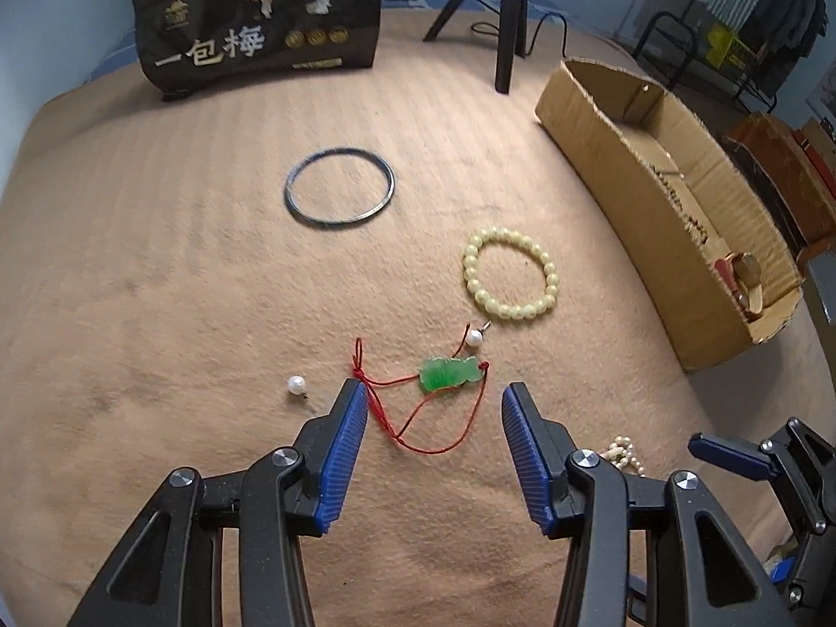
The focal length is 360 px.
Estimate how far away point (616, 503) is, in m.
0.058
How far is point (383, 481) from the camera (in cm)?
14.8
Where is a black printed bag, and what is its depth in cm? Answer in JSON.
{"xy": [263, 14], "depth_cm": 21.0}
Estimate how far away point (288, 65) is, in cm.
26.1
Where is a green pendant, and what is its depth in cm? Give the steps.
Location: (437, 371)
Edge pixels: (420, 377), (478, 364)
Span in pixels = √((478 − 420)² + (377 − 364)²) = 59 px
Physical span ≈ 3.0 cm
Depth = focal length × physical span ÷ span in pixels = 360 × 3.0 ÷ 59 = 18.3 cm
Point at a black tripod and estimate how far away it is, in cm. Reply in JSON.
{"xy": [511, 24], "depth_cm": 26.7}
